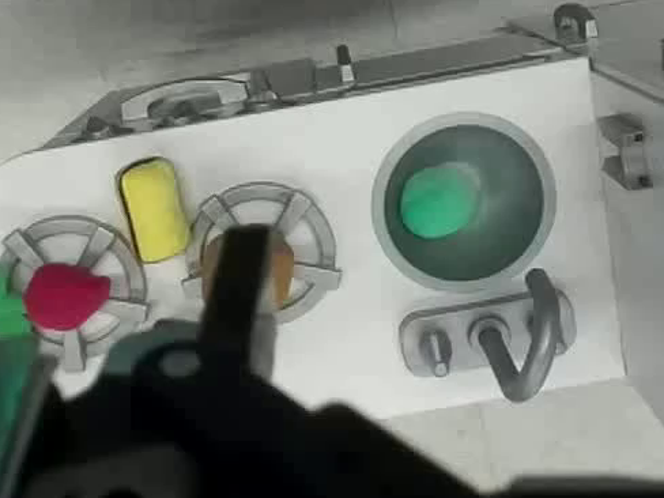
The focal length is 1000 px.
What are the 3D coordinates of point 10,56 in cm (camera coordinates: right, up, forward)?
(-41.9, 25.2, 130.4)

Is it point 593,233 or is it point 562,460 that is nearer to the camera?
point 593,233

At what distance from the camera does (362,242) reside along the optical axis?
892mm

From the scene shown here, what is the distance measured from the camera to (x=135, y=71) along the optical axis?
131.2cm

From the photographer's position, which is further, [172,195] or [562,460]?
[562,460]

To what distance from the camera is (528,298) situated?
901 mm

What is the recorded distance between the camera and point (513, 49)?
97.8cm

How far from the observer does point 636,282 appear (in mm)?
827

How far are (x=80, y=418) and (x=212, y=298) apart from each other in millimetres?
25

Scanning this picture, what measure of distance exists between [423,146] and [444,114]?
0.110 ft

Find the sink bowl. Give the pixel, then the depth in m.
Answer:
(506, 212), 0.888 m

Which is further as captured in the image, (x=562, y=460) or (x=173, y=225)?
(x=562, y=460)

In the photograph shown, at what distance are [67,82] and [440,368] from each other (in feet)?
2.259

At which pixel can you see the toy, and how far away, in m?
[438, 199], 0.880 m

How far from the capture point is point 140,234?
85.5cm

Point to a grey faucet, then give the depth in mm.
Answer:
(540, 335), 842 mm

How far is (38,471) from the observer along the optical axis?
108 mm

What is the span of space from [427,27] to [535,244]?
51.0 cm

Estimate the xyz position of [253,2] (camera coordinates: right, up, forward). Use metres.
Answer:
(-0.102, 0.324, 1.288)

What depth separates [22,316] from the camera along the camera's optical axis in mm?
889
